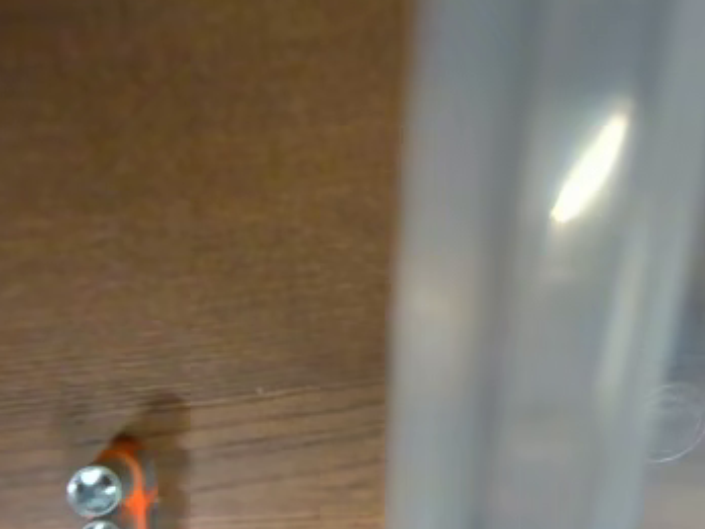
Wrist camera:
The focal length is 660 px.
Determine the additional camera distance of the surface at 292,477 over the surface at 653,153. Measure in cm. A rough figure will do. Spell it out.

Three centimetres

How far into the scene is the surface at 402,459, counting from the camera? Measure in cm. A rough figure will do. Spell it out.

Twenty-one centimetres

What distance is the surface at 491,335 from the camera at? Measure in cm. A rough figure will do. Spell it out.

Twenty centimetres

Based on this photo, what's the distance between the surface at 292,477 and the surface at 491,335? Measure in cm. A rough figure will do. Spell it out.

Eight centimetres

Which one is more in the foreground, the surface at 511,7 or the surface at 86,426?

The surface at 511,7

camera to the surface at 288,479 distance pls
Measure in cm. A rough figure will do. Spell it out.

Twenty-two centimetres

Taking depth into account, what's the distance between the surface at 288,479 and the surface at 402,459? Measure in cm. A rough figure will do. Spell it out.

Four centimetres

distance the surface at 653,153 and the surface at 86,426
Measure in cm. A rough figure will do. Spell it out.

Twenty-one centimetres

